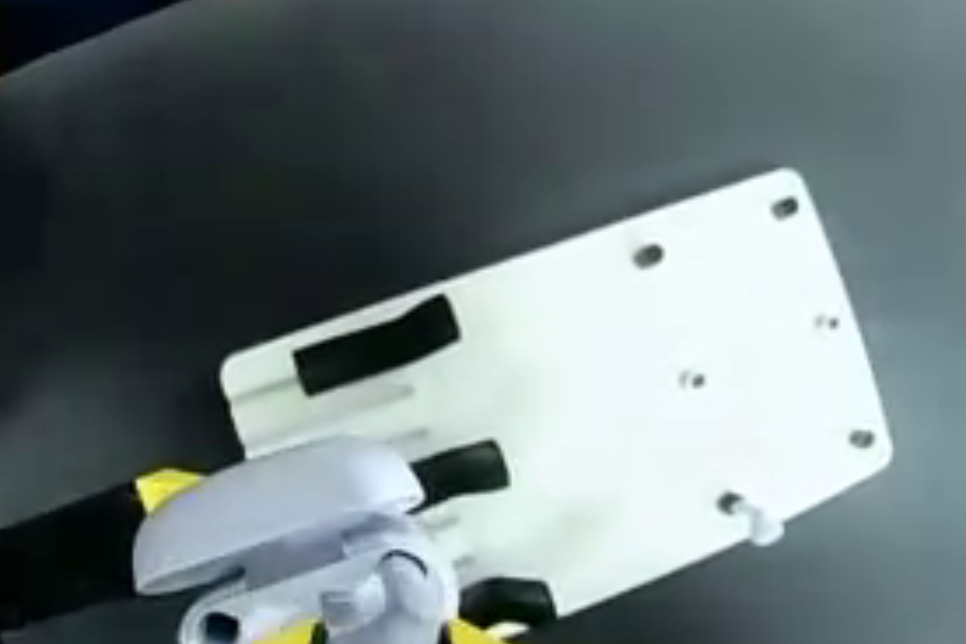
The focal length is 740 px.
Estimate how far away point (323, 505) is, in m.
0.113
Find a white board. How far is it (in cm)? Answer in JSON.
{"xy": [645, 386], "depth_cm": 32.2}
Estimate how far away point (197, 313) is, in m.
0.332
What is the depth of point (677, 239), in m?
0.327
